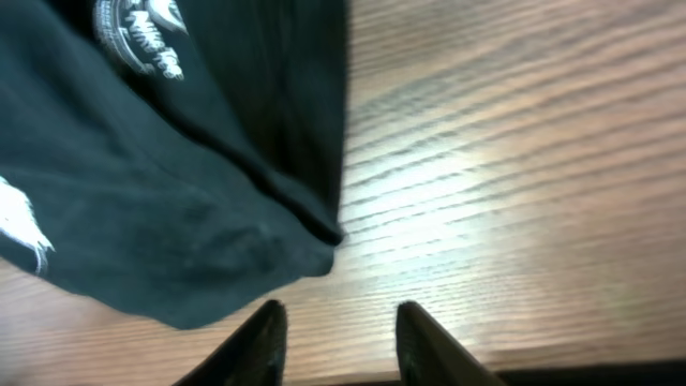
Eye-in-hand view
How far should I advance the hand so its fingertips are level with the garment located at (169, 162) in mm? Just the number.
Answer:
58
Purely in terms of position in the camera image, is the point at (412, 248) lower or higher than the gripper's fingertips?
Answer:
higher
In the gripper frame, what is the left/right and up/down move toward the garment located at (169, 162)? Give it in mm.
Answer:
left: 68 and up: 24
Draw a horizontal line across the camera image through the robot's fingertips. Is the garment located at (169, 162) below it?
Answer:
no
